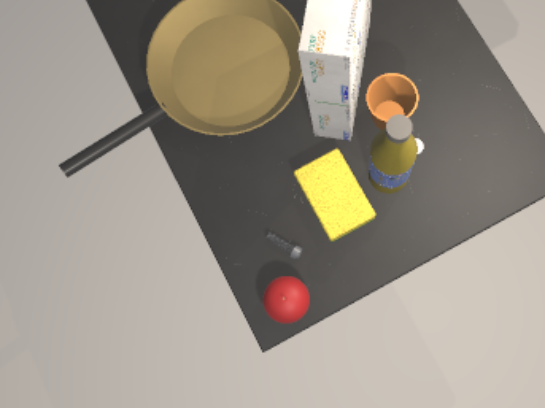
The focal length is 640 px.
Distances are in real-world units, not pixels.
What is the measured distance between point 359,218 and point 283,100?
0.697ft

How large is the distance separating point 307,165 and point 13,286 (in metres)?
1.256

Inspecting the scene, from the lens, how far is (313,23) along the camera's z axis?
0.679 meters

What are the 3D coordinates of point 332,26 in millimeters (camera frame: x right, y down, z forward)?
(64, -189, 676)

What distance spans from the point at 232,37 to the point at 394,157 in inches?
14.87

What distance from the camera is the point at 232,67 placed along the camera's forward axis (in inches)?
39.74

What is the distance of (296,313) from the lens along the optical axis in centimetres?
88.0

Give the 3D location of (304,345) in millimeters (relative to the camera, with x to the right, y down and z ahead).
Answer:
(88, 381, 1749)

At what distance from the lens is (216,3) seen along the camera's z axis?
1.012 metres

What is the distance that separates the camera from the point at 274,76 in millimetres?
998

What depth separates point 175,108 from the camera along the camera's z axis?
98.5 centimetres

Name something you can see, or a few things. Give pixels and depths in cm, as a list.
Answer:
- box (339,11): 67.8 cm
- bottle (393,154): 78.1 cm
- cup (391,97): 95.8 cm
- sponge (334,194): 92.1 cm

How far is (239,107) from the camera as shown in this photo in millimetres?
996

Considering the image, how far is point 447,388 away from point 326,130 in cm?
102.2

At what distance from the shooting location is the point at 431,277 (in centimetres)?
174.0
